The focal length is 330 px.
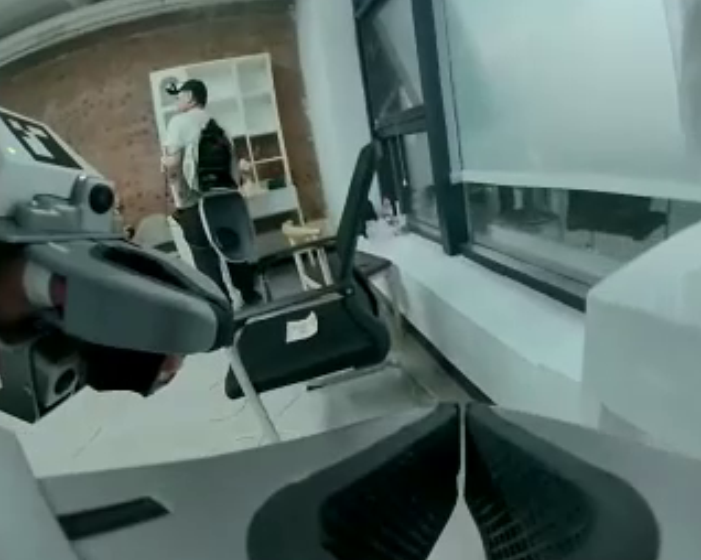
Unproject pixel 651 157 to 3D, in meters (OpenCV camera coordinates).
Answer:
(0.714, -0.297, 0.550)

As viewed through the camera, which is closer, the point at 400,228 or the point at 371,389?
the point at 371,389

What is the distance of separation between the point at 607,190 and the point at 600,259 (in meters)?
0.299

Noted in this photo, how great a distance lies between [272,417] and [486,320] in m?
0.994

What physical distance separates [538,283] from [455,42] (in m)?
1.088

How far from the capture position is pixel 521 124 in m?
0.972

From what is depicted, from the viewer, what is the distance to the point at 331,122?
2.238 meters

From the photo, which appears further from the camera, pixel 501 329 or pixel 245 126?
pixel 245 126

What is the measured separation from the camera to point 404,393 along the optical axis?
1.391 m

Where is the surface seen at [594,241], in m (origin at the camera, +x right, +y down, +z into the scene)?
(0.813, -0.120, 0.913)

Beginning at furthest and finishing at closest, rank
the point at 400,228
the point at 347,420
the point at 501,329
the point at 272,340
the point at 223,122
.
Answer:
the point at 223,122
the point at 400,228
the point at 347,420
the point at 272,340
the point at 501,329

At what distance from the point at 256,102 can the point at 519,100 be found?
8.155ft

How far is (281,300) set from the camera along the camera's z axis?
2.808 feet

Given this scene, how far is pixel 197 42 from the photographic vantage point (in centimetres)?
260.7

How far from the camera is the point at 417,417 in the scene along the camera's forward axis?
10.5 centimetres

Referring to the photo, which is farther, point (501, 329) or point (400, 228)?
point (400, 228)

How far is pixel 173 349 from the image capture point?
0.164m

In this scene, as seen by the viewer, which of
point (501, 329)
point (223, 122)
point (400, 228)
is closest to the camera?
point (501, 329)

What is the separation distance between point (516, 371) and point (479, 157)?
2.983 ft

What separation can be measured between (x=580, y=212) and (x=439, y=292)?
618mm

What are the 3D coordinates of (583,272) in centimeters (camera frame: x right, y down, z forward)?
(82.3, -1.3, 99.4)

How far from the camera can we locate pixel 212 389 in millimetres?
1724

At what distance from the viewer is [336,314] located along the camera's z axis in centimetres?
116.6
